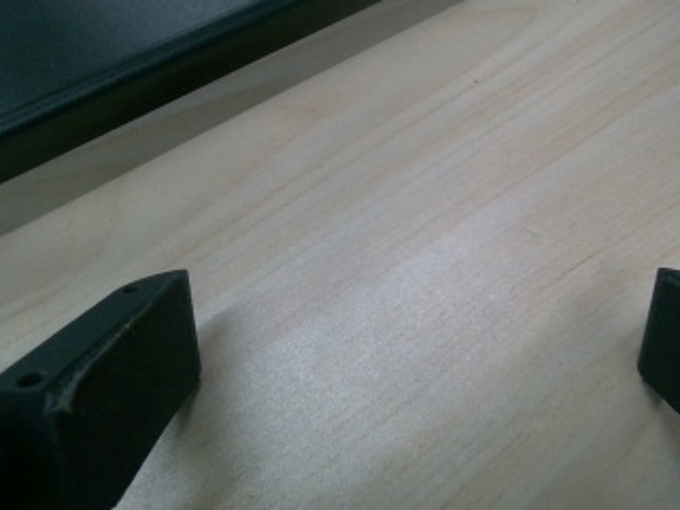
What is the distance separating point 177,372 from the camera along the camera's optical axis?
88 millimetres

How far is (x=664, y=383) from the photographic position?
0.279ft

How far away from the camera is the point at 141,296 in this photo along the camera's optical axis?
0.078m

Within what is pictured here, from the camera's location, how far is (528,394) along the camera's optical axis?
11.4cm

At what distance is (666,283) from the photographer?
8.2 centimetres

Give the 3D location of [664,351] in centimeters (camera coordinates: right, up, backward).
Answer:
(6.3, -1.9, -8.4)

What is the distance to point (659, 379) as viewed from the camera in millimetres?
86

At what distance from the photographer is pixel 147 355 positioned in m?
0.076

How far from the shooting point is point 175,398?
0.087 m

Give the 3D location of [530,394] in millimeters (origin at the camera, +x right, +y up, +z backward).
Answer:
(48, -35, -114)

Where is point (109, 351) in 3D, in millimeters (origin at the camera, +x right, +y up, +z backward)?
(-32, -13, -66)

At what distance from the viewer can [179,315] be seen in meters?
0.088
